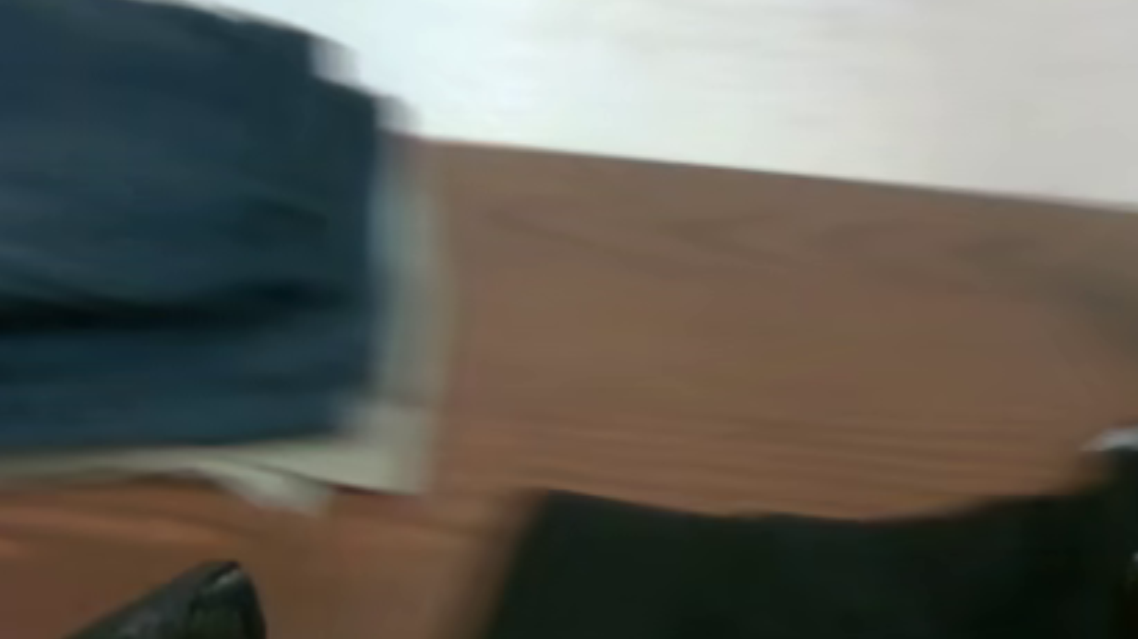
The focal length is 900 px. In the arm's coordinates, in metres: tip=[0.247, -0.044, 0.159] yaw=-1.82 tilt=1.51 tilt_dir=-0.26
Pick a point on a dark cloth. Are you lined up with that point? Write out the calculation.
Dark cloth: pixel (87, 159)
Spot straight below the gripper: below the image
Error right in the image ≈ -0.211 m
Error up in the image ≈ 0.253 m
Image right, in the arm's axes = (cos(yaw), sin(yaw)) = (cos(-1.82), sin(-1.82)) = (-0.247, -0.969)
Image up, in the arm's axes = (-sin(yaw), cos(yaw)) = (0.969, -0.247)
Move = error right · image right + error up · image up = -0.211 · (-0.247, -0.969) + 0.253 · (0.969, -0.247) = (0.297, 0.142) m
Goal = tip + move = (0.247, -0.044) + (0.297, 0.142) = (0.544, 0.098) m
Distance to move = √(0.297² + 0.142²) = 0.329 m
Lined up (within 0.02 m)? 0.329 ≥ 0.02, so no
